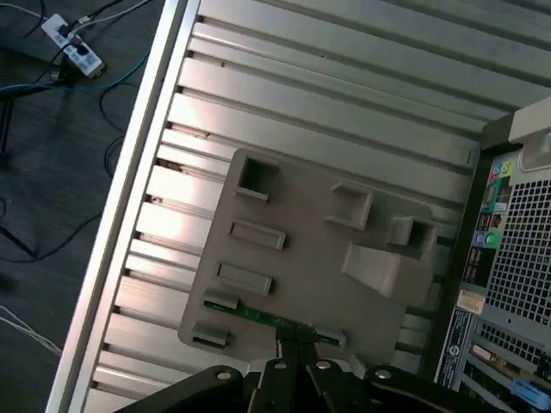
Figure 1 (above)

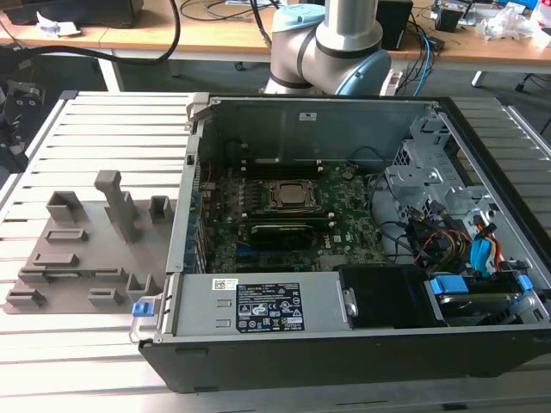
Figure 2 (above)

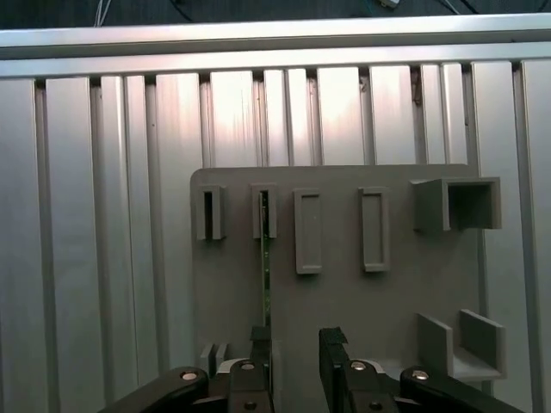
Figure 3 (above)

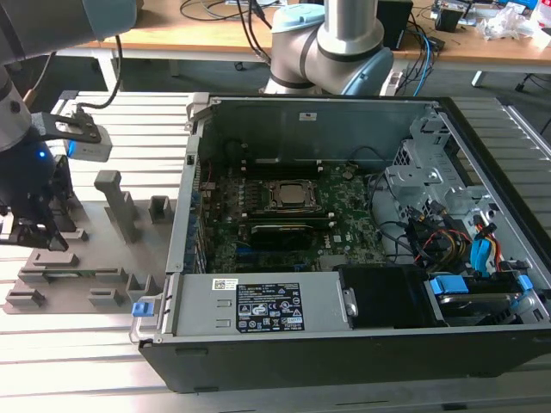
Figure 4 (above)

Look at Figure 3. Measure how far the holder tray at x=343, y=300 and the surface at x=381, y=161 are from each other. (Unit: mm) 106 millimeters
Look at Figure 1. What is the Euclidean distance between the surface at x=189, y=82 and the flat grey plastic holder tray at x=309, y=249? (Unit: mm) 215 millimeters
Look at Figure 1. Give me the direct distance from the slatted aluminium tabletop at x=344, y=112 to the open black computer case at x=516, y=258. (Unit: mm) 208 millimeters
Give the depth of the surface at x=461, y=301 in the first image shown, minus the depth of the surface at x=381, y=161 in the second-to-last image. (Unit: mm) 79 millimeters
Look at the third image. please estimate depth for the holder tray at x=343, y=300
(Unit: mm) 243 millimeters
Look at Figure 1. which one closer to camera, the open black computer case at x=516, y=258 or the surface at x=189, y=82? the open black computer case at x=516, y=258
